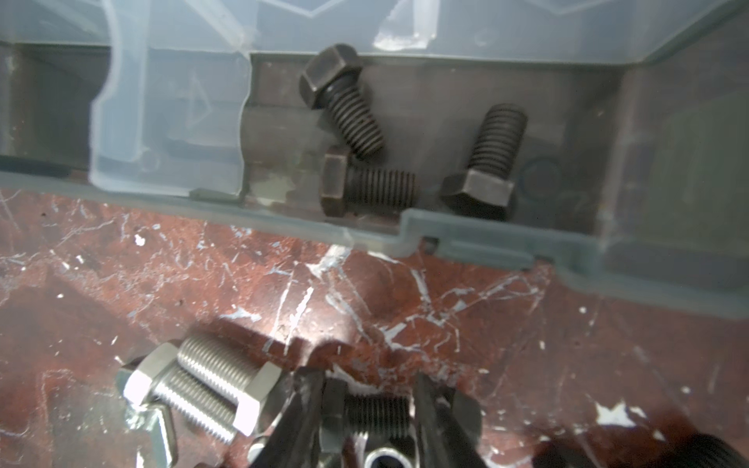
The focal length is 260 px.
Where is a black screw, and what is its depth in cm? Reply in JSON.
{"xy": [349, 184], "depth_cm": 9.1}
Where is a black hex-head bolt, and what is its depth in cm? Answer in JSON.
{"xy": [329, 90], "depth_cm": 9.1}
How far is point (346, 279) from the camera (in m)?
0.114
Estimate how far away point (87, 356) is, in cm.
14.7
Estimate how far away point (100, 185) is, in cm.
6.6
